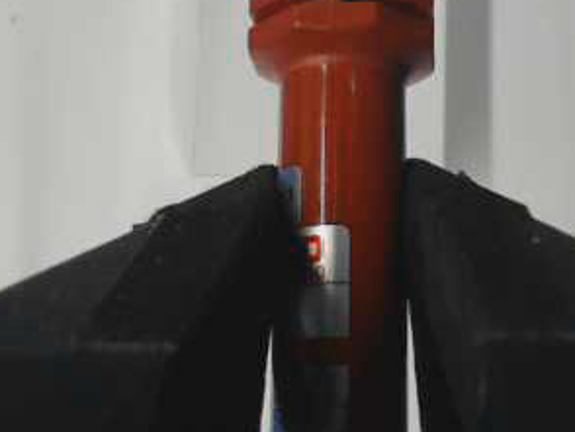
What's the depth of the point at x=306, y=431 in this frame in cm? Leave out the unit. 14.7
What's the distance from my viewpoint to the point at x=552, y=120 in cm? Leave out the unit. 29.5
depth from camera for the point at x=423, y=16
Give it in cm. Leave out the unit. 15.8
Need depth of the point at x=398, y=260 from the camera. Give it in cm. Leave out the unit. 15.4
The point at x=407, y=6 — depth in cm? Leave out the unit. 15.6
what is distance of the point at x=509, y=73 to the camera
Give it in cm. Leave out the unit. 29.6
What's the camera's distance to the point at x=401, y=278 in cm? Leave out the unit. 15.4
